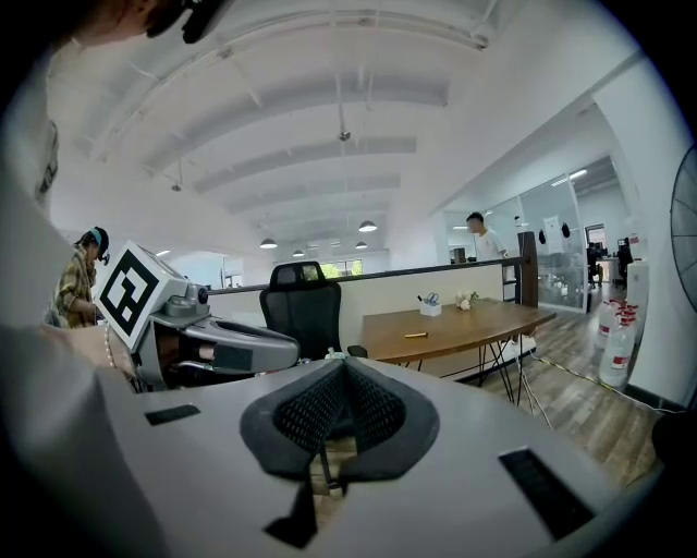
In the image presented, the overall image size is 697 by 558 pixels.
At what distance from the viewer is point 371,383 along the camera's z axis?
3.06 inches

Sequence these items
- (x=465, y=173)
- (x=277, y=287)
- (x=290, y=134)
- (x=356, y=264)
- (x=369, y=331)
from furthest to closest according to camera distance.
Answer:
(x=356, y=264) → (x=290, y=134) → (x=465, y=173) → (x=277, y=287) → (x=369, y=331)

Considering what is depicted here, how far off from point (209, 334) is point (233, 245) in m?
5.886

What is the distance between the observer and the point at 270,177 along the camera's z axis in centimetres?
336.0

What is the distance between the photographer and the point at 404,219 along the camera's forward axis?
453.6 centimetres

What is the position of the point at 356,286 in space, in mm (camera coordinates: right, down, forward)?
(69, 67, 1135)

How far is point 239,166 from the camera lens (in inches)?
110.83

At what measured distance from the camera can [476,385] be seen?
98.9cm

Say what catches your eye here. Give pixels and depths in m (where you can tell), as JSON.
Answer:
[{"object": "person", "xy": [479, 235]}, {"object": "black office chair", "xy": [301, 301], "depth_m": 1.010}, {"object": "white pen holder", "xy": [429, 308], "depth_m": 0.917}]

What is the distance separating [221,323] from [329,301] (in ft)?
2.910

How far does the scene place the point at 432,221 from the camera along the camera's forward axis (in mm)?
3663

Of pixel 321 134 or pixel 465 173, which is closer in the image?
pixel 465 173

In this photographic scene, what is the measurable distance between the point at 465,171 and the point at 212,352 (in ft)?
9.891

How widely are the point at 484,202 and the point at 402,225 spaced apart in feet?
7.759

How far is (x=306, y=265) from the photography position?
3.369 feet

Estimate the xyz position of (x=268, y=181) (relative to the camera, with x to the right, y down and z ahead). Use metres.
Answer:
(-1.912, -2.323, 3.480)

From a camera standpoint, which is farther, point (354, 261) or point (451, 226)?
point (354, 261)

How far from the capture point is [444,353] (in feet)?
1.689
